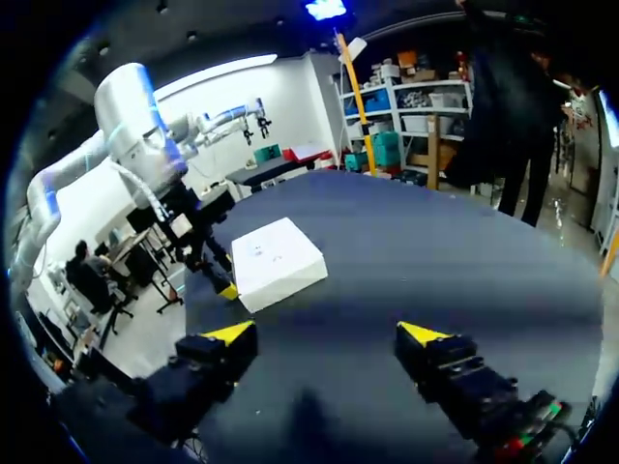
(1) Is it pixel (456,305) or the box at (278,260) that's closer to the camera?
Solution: Pixel (456,305).
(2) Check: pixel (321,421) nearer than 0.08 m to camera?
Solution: No.
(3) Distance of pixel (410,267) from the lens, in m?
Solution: Approximately 0.30 m.
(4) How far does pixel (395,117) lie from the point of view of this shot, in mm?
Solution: Approximately 2359 mm.
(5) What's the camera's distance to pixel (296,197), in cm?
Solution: Approximately 71 cm.
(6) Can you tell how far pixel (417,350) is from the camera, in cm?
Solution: Approximately 8 cm.
